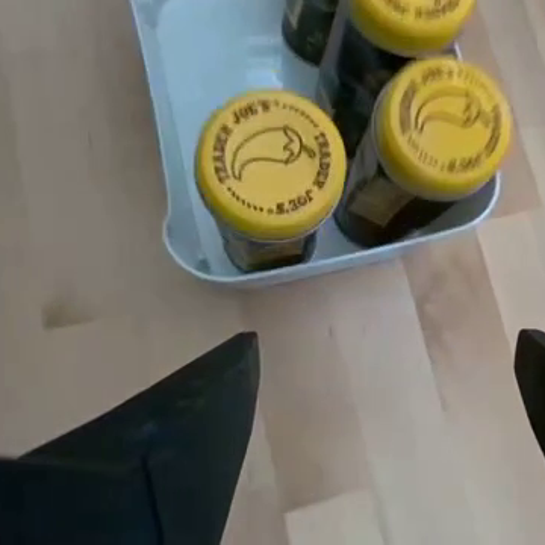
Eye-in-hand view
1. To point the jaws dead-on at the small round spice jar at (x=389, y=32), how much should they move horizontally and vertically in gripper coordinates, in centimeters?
right by 0.5 and up by 7.4
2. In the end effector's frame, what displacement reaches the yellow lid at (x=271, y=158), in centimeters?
left by 3.4, up by 3.4 and forward by 6.7
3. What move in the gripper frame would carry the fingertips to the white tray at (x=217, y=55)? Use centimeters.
left by 8.3, up by 7.3 and forward by 20.9
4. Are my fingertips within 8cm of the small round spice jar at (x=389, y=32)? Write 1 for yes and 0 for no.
0
